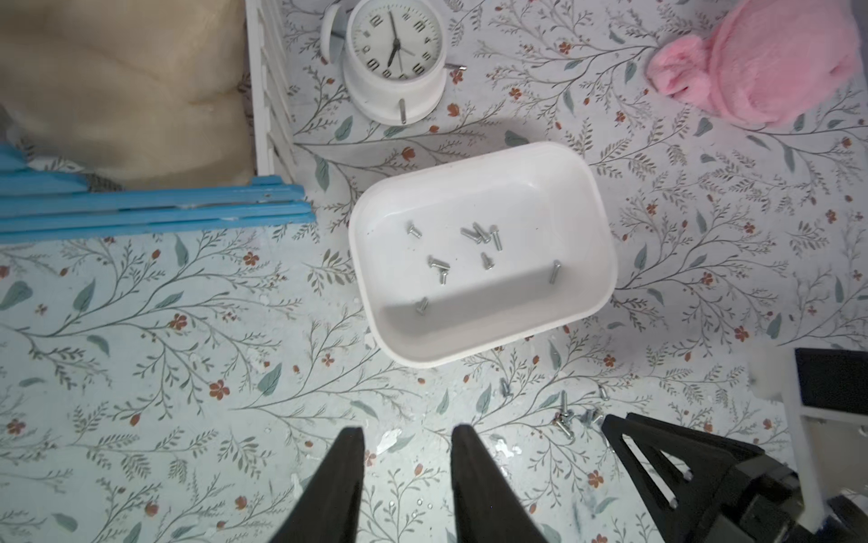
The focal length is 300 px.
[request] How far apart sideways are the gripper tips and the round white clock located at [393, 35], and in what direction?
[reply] 2.1 cm left
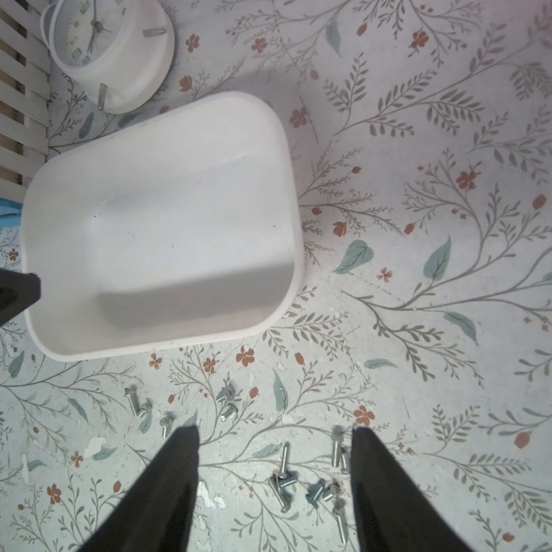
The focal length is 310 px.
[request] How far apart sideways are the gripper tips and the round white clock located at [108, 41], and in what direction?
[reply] 15.3 cm left
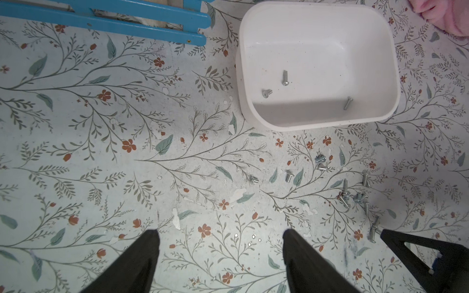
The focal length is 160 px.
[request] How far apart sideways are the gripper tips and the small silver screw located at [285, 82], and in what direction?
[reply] 10.3 cm right
